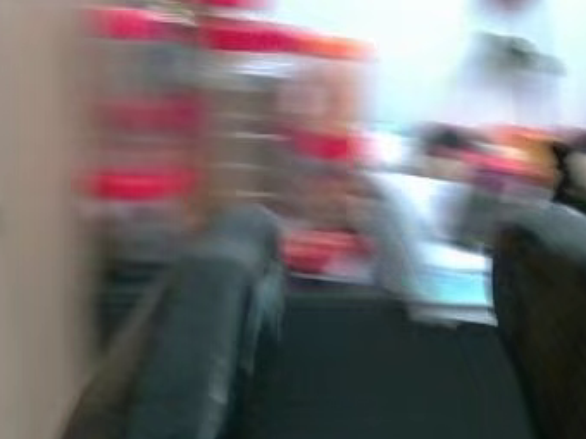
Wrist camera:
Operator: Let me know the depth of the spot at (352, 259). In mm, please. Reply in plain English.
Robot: That's 775 millimetres.
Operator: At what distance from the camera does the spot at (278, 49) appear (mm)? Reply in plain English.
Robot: 743 millimetres from the camera.
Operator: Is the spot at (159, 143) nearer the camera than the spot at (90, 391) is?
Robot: No
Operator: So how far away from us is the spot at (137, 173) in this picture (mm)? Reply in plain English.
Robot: Close to 742 millimetres.
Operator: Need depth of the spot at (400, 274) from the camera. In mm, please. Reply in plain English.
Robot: 778 millimetres.
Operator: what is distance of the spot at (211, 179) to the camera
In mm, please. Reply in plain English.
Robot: Looks like 803 millimetres.
